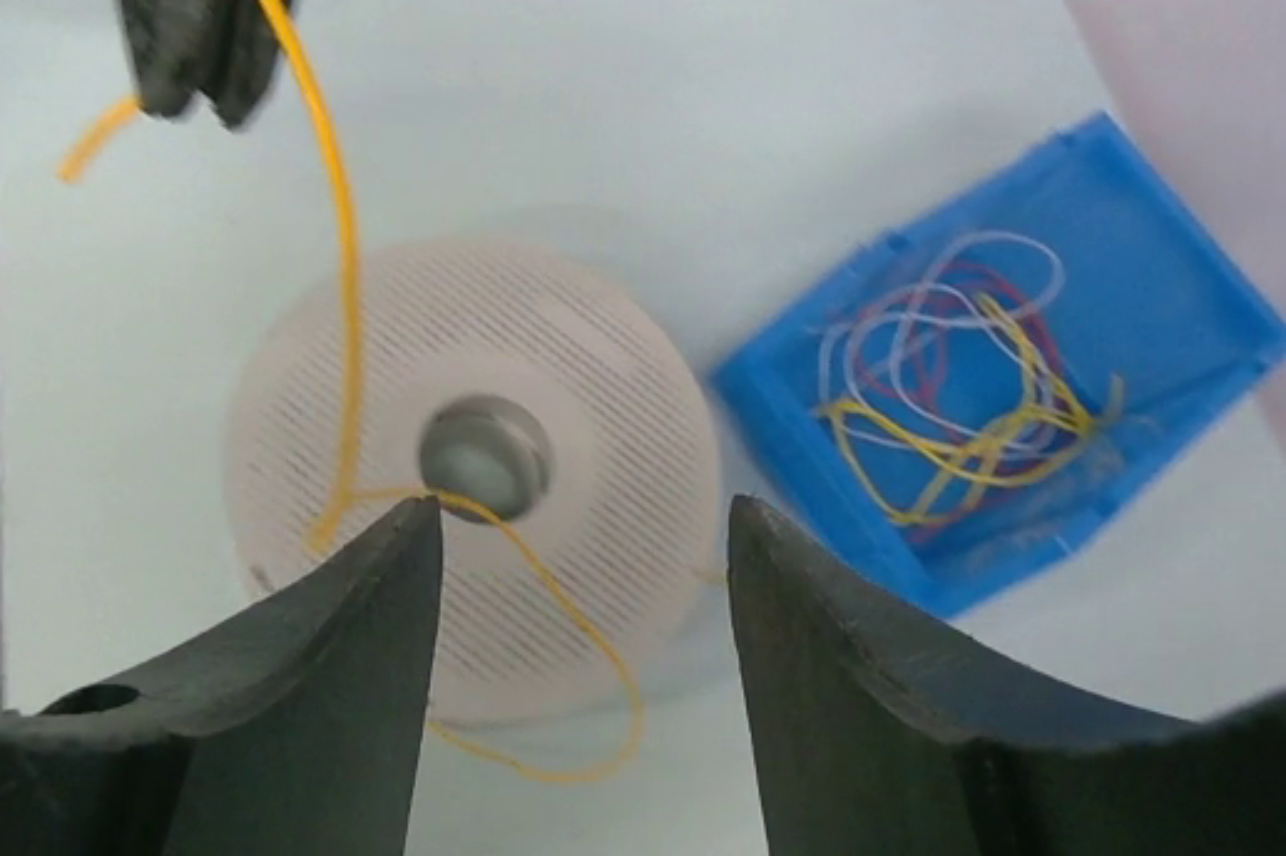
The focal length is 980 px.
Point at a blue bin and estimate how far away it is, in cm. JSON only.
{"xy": [1157, 317], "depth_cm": 51.6}
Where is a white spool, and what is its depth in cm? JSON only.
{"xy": [548, 372], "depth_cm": 40.8}
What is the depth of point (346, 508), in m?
0.363
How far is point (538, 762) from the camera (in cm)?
41.2
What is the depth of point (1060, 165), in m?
0.495
